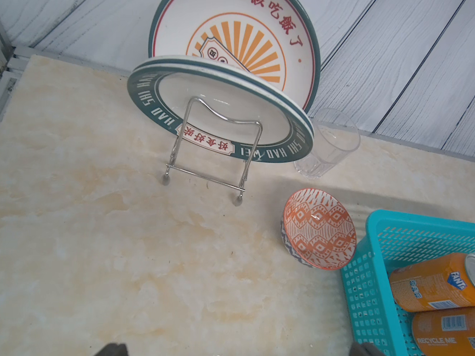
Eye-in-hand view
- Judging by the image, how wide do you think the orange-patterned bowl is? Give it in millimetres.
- 106 mm.
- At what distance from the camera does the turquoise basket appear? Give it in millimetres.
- 353 mm.
